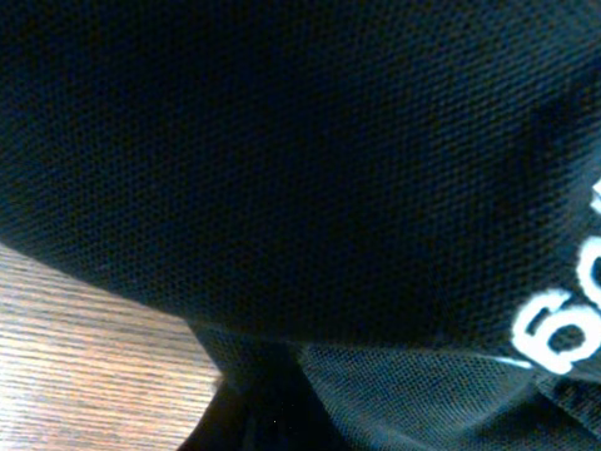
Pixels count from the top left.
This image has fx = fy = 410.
Prompt: Am I right that the spot at pixel (x=124, y=160) is closer to the camera than the spot at pixel (x=415, y=429), or not? Reply YES or NO.
Response: YES.

Prompt: How far off is the spot at pixel (x=45, y=198) from whoever took this picture?
Response: 5.8 cm.

Prompt: How far is the spot at pixel (x=108, y=33) from me, looking through this camera?
Response: 5.2 cm.

Prompt: What's the camera's distance to the spot at pixel (x=413, y=259)?
Response: 5.7 cm.

Prompt: Estimate the camera's range to the spot at pixel (x=177, y=356).
Response: 9.4 cm.

Prompt: Depth estimate for the spot at pixel (x=297, y=109), please.
Response: 5.5 cm.

Prompt: Now find how far the spot at pixel (x=108, y=33) is from the spot at pixel (x=415, y=429).
Response: 10.7 cm.

